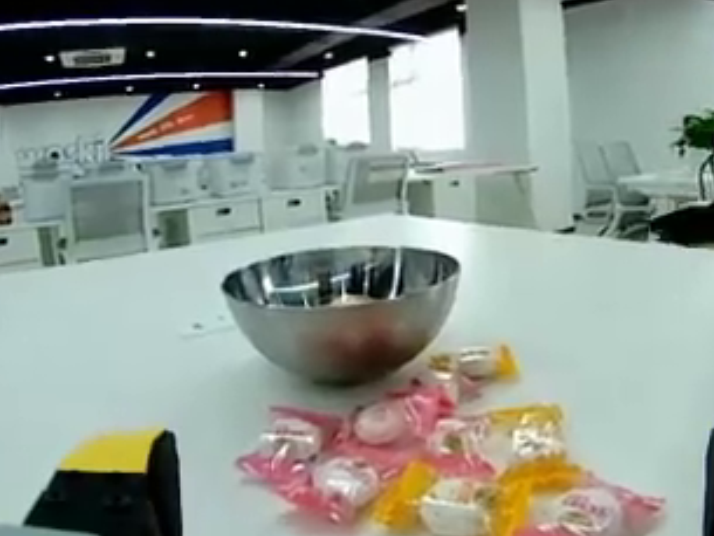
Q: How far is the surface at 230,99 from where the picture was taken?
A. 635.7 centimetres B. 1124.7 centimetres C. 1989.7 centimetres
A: A
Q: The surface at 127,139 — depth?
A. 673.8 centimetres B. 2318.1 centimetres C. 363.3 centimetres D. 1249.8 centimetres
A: A
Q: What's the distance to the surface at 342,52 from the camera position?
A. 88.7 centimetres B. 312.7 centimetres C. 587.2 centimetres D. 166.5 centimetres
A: C
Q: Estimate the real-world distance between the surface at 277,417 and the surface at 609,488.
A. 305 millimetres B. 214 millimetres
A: B
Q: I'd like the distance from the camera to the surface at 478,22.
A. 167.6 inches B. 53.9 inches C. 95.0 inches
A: A
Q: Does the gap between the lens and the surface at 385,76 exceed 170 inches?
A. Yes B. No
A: A
